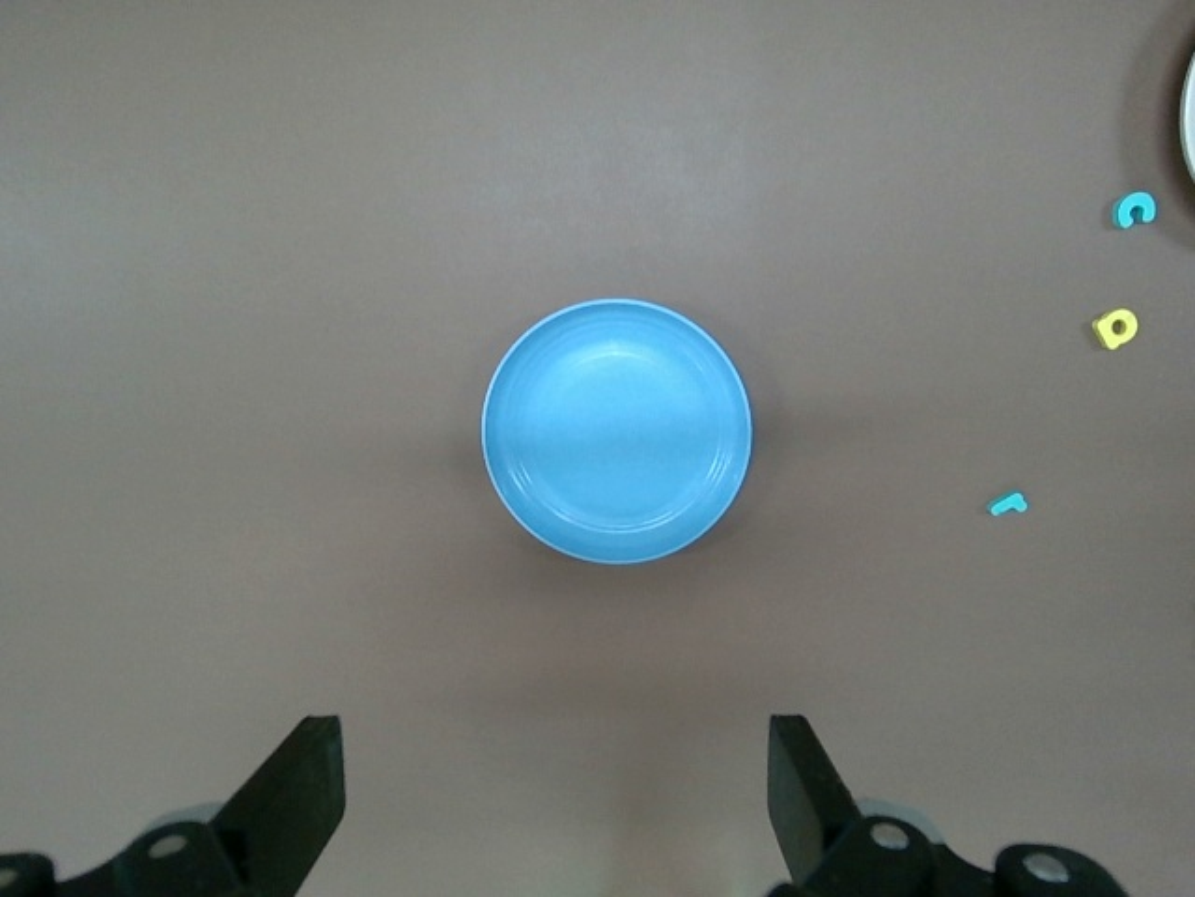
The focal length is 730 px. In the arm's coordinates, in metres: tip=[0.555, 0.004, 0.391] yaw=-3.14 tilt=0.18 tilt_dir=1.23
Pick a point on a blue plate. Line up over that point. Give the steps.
Blue plate: at (617, 415)
Spot straight below the gripper: (620, 406)
Error right in the image ~ -0.003 m
Error up in the image ~ -0.007 m
Image right, in the arm's axes = (cos(yaw), sin(yaw)) = (cos(-3.14), sin(-3.14)) = (-1.000, -0.002)
Image up, in the arm's axes = (-sin(yaw), cos(yaw)) = (0.002, -1.000)
Move = error right * image right + error up * image up = -0.003 * (-1.000, -0.002) + (-0.007) * (0.002, -1.000) = (0.003, 0.007) m
Target = tip + move = (0.555, 0.004) + (0.003, 0.007) = (0.558, 0.011) m
Length of the move = sqrt(0.003**2 + 0.007**2) = 0.008 m
Lined up before the move (within 0.02 m)? 0.008 < 0.02, so yes
